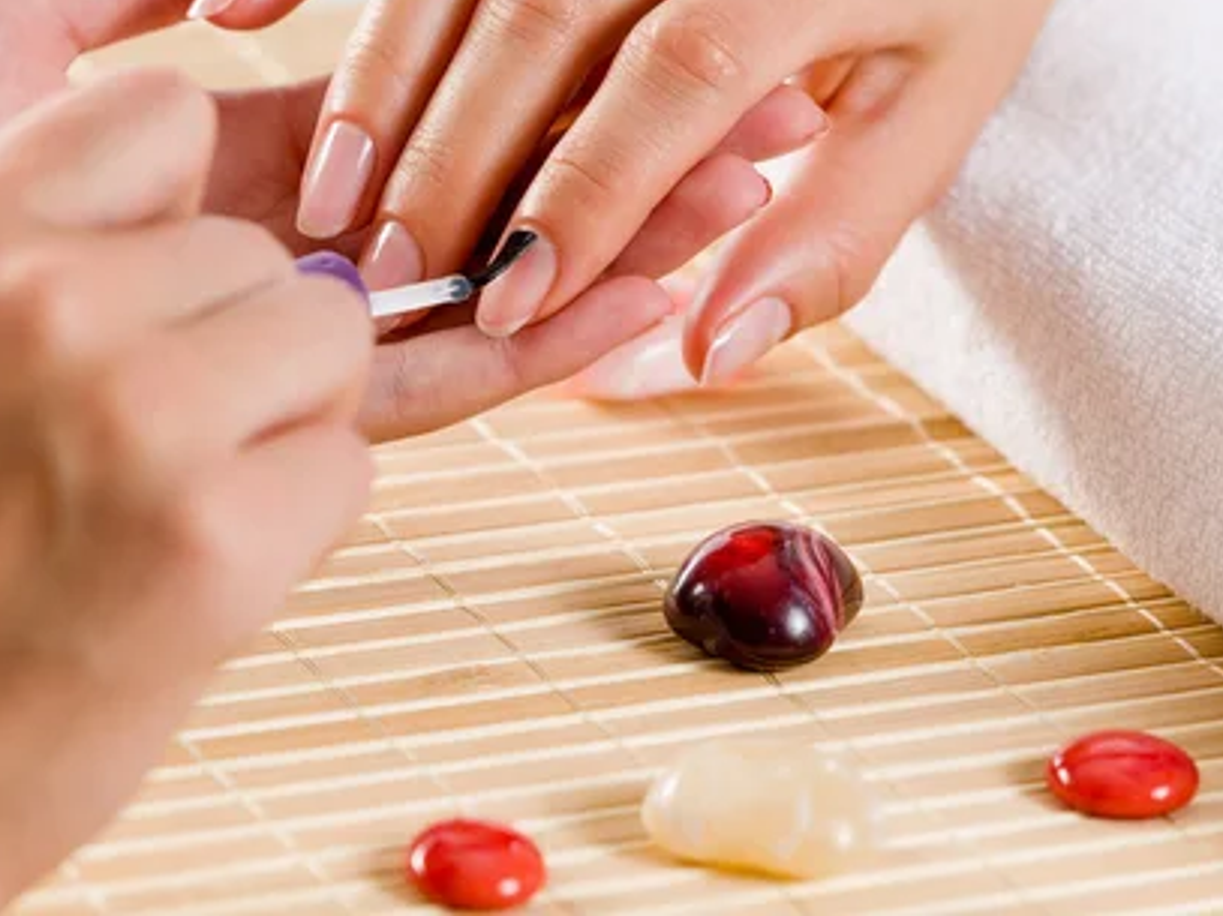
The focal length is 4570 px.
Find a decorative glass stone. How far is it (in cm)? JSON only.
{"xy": [761, 809], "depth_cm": 65.1}
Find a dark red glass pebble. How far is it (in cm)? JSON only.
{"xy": [764, 596], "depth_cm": 70.4}
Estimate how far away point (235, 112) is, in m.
0.781
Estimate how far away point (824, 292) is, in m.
0.768
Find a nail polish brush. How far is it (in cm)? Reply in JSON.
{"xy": [422, 289], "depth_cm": 73.0}
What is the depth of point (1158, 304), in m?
0.745
